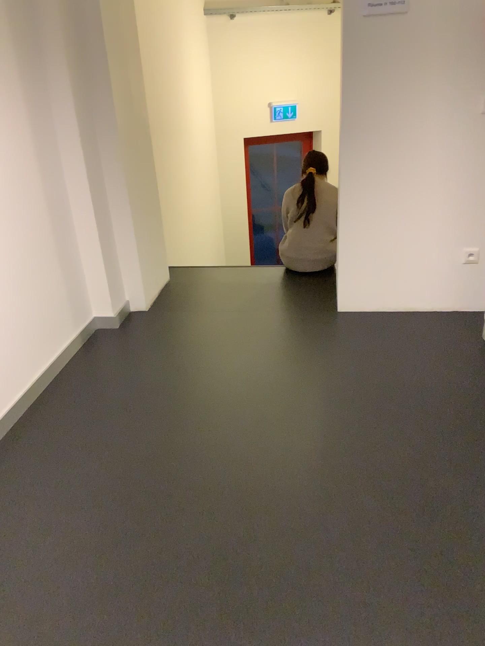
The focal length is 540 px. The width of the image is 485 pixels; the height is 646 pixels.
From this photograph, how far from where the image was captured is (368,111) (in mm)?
2803

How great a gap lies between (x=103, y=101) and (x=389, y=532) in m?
2.62

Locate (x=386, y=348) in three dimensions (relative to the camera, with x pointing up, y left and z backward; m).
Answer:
(-0.17, -0.77, -2.84)

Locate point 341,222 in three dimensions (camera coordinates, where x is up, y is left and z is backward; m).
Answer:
(0.54, -0.57, -3.07)

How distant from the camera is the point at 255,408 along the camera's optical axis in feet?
7.91

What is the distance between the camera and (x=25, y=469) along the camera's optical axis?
2.12 m

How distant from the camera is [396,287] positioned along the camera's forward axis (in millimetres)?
3191

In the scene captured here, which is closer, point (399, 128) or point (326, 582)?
point (326, 582)

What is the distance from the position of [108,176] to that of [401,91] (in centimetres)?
167

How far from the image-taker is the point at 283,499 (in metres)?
1.89

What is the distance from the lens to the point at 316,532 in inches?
68.8

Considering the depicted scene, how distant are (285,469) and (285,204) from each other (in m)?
2.33

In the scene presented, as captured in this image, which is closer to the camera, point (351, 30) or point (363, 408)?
point (363, 408)

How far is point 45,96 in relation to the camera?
2.68m

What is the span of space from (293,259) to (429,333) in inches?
49.7

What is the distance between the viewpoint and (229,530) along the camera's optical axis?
1774 millimetres

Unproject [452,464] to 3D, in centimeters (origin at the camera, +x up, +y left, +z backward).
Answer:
(-55, -79, -201)

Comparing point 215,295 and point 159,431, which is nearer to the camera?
point 159,431

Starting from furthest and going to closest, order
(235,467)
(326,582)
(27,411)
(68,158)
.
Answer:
(68,158)
(27,411)
(235,467)
(326,582)

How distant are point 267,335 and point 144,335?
0.72 meters

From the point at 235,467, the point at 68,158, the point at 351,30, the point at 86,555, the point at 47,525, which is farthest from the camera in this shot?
the point at 68,158

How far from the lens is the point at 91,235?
3023 mm

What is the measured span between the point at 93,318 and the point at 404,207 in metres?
1.91
